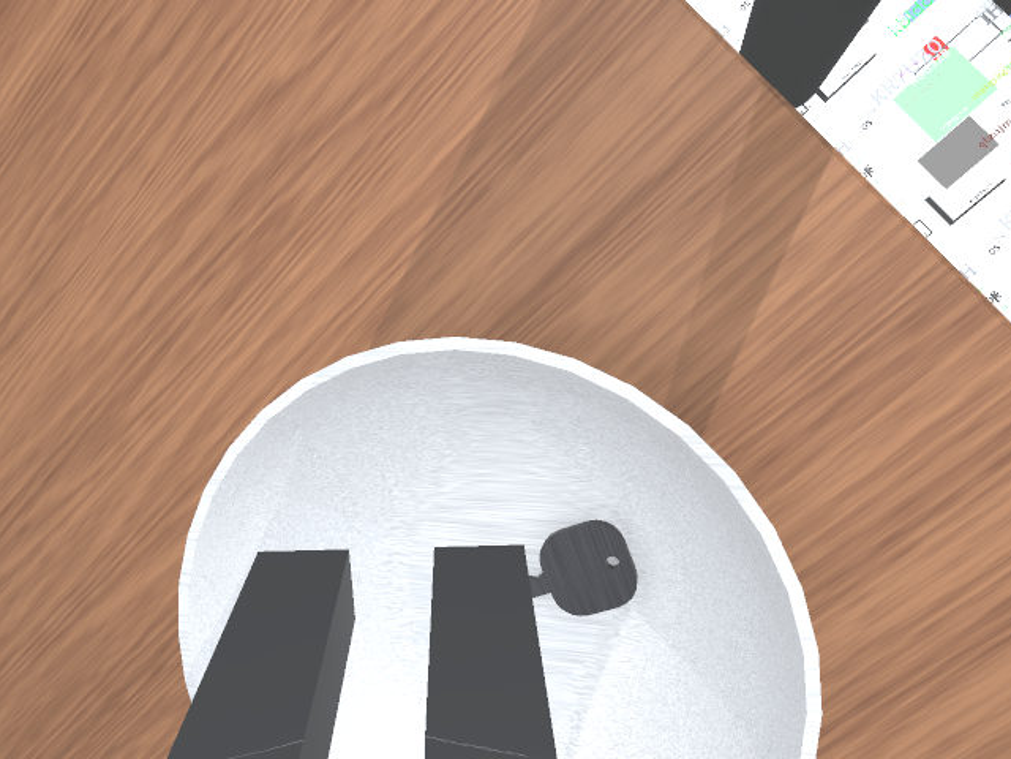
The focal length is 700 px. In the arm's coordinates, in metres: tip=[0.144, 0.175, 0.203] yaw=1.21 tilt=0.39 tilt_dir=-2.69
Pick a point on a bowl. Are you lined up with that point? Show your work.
Bowl: pixel (517, 478)
Spot straight below the gripper: (536, 434)
Gap right in the picture ≈ -0.007 m
Gap up in the picture ≈ -0.015 m
Picture right, in the arm's axes = (cos(yaw), sin(yaw)) = (cos(1.21), sin(1.21)) = (0.353, 0.936)
Picture up, in the arm's axes = (-sin(yaw), cos(yaw)) = (-0.936, 0.353)
Move = gap right × picture right + gap up × picture up = -0.007 × (0.353, 0.936) + (-0.015) × (-0.936, 0.353) = (0.012, -0.012) m
Target = tip + move = (0.144, 0.175) + (0.012, -0.012) = (0.156, 0.163) m
Distance to move = √(0.012² + (-0.012)²) = 0.017 m
Lined up (within 0.02 m)? 0.017 < 0.02, so yes
